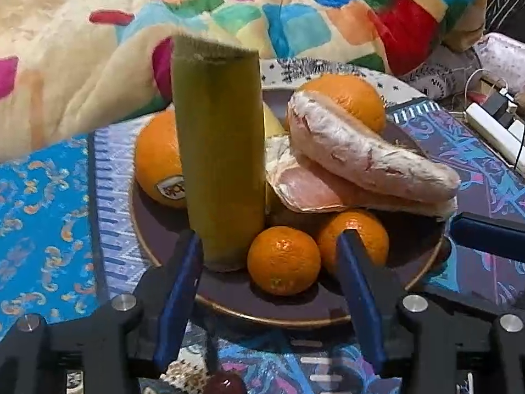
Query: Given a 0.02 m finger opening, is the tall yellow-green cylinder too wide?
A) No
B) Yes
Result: B)
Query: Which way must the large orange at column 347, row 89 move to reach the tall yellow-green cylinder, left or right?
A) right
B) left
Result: B)
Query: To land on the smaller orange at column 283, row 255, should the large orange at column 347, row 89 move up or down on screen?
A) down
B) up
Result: A)
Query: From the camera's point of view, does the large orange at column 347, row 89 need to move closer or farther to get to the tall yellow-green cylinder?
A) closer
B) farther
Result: A)
